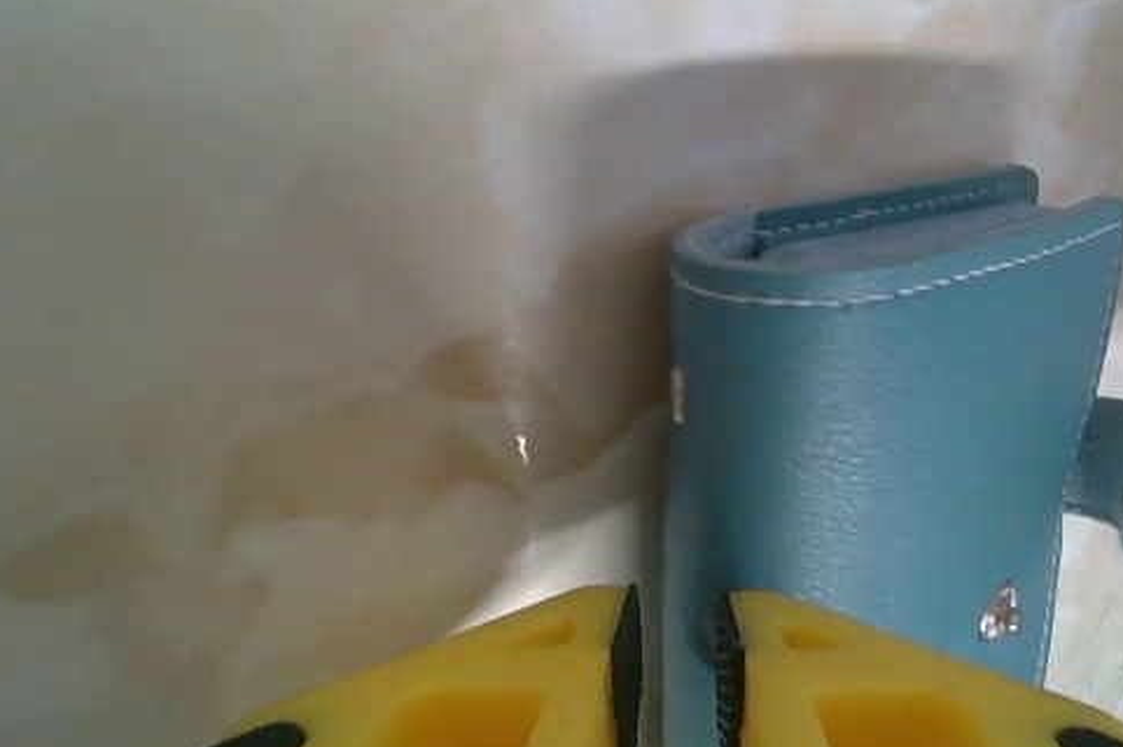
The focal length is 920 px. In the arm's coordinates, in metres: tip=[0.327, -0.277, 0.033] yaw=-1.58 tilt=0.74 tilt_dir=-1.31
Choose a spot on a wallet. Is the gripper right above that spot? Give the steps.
Wallet: at (888, 353)
Going straight down, the gripper lands at: (666, 622)
Error right in the picture ~ 0.019 m
Error up in the picture ~ 0.028 m
Picture right, in the arm's axes = (cos(yaw), sin(yaw)) = (cos(-1.58), sin(-1.58)) = (-0.009, -1.000)
Picture up, in the arm's axes = (-sin(yaw), cos(yaw)) = (1.000, -0.009)
Move = error right * picture right + error up * picture up = 0.019 * (-0.009, -1.000) + 0.028 * (1.000, -0.009) = (0.028, -0.019) m
New position = tip + move = (0.327, -0.277) + (0.028, -0.019) = (0.355, -0.296) m
Length of the move = sqrt(0.028**2 + (-0.019)**2) = 0.034 m
Lined up (within 0.02 m)? 0.034 >= 0.02, so no
